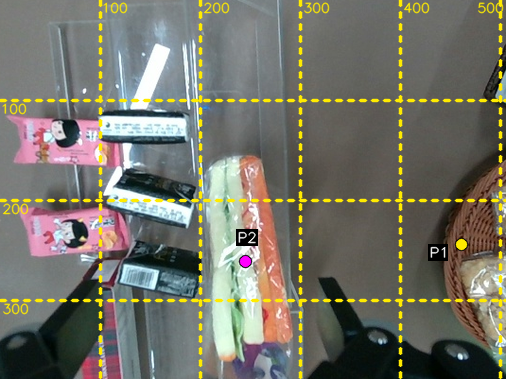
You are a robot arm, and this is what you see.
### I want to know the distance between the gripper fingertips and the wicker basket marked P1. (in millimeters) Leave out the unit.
391

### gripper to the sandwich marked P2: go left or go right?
right

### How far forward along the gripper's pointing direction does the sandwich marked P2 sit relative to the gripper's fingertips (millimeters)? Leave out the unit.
92

